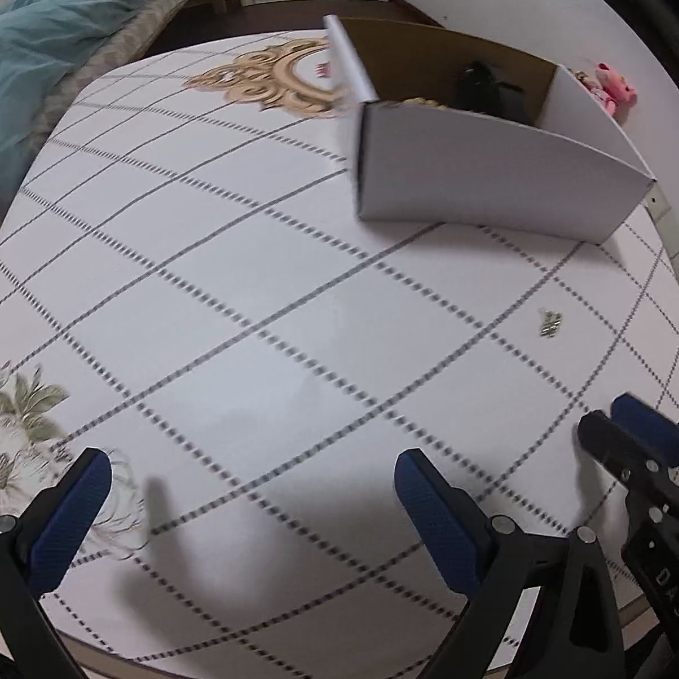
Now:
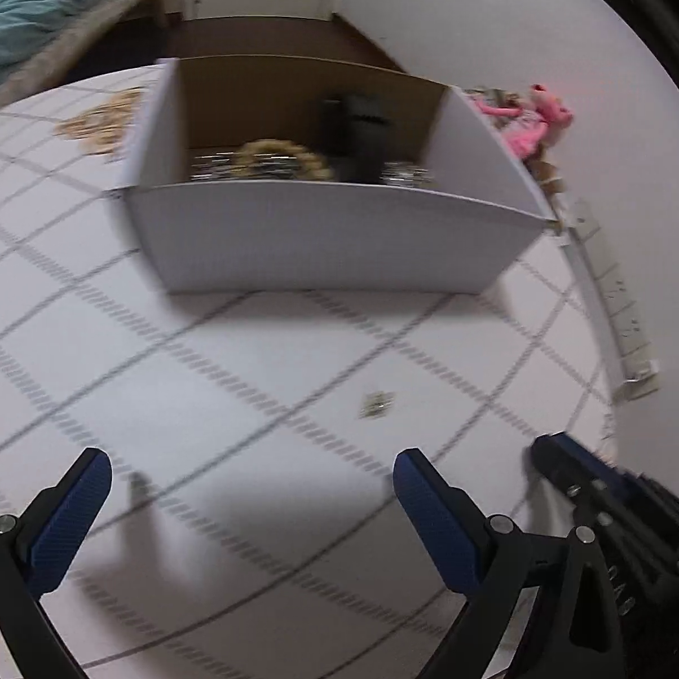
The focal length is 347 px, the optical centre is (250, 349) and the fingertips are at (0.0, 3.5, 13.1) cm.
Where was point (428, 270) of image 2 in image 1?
[571, 216]
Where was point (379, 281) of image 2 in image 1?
[535, 223]
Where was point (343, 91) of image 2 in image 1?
[478, 60]
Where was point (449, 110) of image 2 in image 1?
[560, 85]
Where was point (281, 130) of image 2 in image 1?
[425, 92]
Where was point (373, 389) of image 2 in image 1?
[546, 310]
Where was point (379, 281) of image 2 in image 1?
[535, 222]
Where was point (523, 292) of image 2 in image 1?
[630, 249]
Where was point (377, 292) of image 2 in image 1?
[532, 234]
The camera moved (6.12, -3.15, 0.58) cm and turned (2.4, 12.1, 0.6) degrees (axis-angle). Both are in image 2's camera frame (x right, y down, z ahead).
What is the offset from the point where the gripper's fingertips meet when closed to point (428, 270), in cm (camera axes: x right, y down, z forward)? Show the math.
In image 1: (571, 216)
Lens distortion: too large to triangulate
Depth by eye ≈ 14.7 cm
Right of the camera ≈ 8.5 cm
Down from the camera ≈ -3.8 cm
From the fingertips = (right, down, depth) - fingertips = (8.5, -3.8, 14.7) - (0.0, 3.5, 13.1) = (8.5, -7.3, 1.6) cm
Between the fingers? no
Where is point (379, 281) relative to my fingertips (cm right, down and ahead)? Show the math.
In image 1: (535, 223)
Lens distortion: too large to triangulate
Depth by eye ≈ 15.8 cm
Right of the camera ≈ 6.3 cm
Down from the camera ≈ -3.3 cm
From the fingertips = (right, down, depth) - fingertips = (6.3, -3.3, 15.8) - (0.0, 3.5, 13.1) = (6.3, -6.8, 2.7) cm
Between the fingers? no
